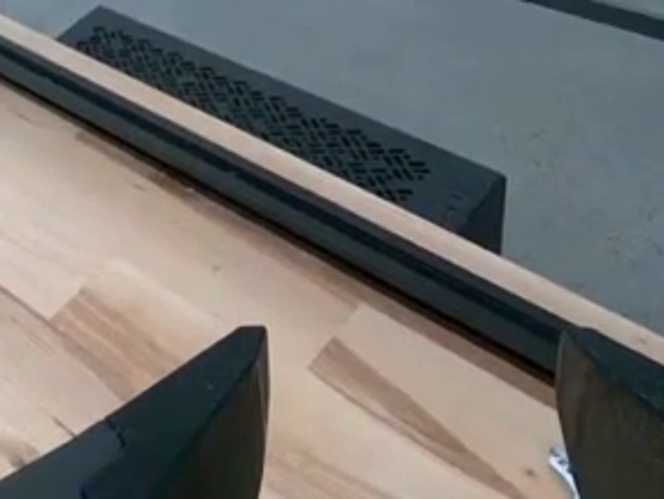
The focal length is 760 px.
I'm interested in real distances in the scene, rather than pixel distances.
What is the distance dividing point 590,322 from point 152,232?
0.21m

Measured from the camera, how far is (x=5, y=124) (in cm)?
44.0

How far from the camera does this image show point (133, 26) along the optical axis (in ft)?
3.08

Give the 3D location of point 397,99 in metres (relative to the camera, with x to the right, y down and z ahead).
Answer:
(0.138, -0.316, 1.585)

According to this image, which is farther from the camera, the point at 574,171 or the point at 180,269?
the point at 574,171

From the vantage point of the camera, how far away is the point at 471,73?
1599 millimetres

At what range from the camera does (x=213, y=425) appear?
0.254ft

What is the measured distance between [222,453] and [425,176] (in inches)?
26.48

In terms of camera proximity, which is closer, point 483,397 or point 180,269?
point 483,397

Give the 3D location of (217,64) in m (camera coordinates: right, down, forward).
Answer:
(-0.132, -0.215, 0.878)

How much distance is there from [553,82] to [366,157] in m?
0.93

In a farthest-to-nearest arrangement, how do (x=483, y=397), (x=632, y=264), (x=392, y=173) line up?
1. (x=632, y=264)
2. (x=392, y=173)
3. (x=483, y=397)

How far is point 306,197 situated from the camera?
1.178 ft

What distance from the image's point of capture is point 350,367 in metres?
0.32

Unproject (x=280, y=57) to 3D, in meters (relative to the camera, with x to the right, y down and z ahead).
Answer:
(-0.115, -0.437, 1.720)

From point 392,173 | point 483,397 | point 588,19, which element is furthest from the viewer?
point 588,19

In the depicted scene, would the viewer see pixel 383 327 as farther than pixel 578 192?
No

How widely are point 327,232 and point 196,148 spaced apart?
89 millimetres

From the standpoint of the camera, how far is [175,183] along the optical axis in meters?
0.40

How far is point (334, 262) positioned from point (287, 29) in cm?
152.9

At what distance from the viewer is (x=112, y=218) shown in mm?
387

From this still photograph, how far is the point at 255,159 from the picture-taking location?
1.264ft
